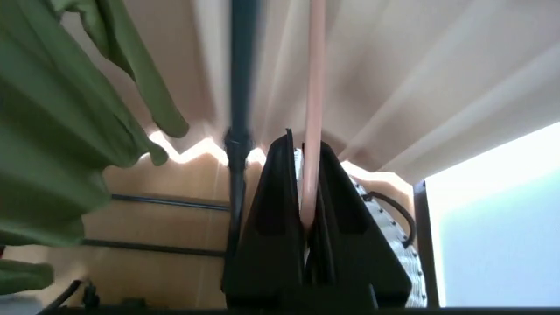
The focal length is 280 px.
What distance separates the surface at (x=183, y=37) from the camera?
about 57.4 cm
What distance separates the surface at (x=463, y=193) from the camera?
about 90.6 cm
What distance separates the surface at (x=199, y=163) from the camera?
about 99.5 cm
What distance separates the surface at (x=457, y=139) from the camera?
about 78.5 cm
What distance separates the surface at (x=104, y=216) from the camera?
about 90.8 cm
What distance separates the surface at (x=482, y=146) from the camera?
about 78.9 cm
